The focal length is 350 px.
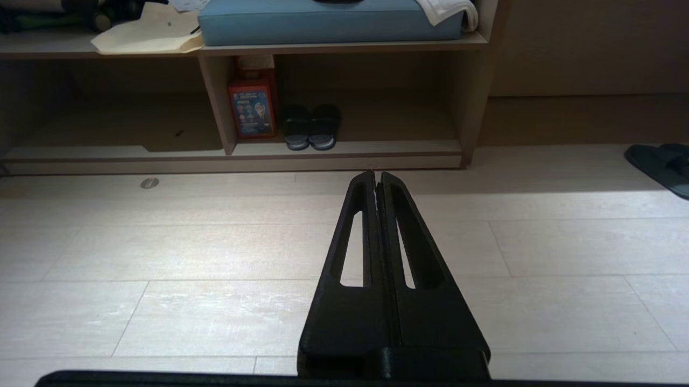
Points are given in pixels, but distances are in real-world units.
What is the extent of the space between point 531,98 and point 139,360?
1.741 metres

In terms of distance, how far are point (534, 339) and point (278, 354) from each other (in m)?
0.563

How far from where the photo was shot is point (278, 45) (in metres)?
0.961

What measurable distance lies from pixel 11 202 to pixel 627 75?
2.432 meters

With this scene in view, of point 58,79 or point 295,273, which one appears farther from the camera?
point 58,79

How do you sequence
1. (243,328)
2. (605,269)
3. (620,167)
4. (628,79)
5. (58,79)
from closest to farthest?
(243,328)
(605,269)
(620,167)
(58,79)
(628,79)

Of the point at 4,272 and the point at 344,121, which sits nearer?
the point at 4,272

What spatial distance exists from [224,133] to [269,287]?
543 mm

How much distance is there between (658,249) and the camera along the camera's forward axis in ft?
3.110

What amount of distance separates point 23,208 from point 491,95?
1833mm

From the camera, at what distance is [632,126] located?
4.625ft

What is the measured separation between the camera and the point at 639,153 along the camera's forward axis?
1228 mm

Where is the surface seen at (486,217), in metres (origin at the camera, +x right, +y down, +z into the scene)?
(0.422, 0.067, 1.054)

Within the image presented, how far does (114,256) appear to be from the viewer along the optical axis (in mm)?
956

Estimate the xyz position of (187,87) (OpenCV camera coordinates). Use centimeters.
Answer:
(-70.3, -47.8, 153.4)

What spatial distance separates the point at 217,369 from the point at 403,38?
0.928 meters

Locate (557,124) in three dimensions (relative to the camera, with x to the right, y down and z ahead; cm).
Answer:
(86.4, -29.1, 143.0)

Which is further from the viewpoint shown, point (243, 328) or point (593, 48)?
point (593, 48)

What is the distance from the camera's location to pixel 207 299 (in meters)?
0.851

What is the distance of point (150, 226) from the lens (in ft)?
3.423

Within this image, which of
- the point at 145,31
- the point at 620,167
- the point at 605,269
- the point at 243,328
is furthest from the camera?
the point at 620,167

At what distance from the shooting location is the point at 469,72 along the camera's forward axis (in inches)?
43.24

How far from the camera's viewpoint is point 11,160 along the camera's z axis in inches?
46.98
